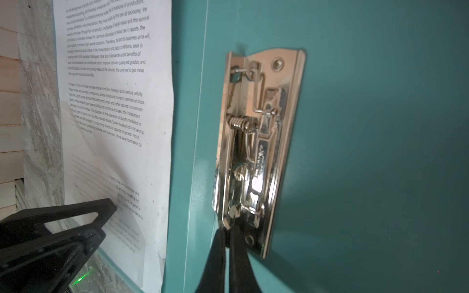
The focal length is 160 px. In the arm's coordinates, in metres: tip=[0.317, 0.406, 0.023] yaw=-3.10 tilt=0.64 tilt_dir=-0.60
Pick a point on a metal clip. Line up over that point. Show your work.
Metal clip: pixel (256, 152)
Where the gripper would land: (227, 230)
Error right in the image ~ 0.019 m
Error up in the image ~ 0.047 m
Image right, in the arm's axes = (cos(yaw), sin(yaw)) = (cos(-3.10), sin(-3.10)) = (-0.999, -0.042)
Image up, in the arm's axes = (-sin(yaw), cos(yaw)) = (0.042, -0.999)
Move = error right * image right + error up * image up = 0.019 * (-0.999, -0.042) + 0.047 * (0.042, -0.999) = (-0.017, -0.048) m
Goal = tip + move = (0.317, 0.406) + (-0.017, -0.048) = (0.300, 0.358) m
Distance to move = sqrt((-0.017)**2 + (-0.048)**2) = 0.051 m
Lined up to begin with (within 0.02 m)? 0.051 >= 0.02, so no
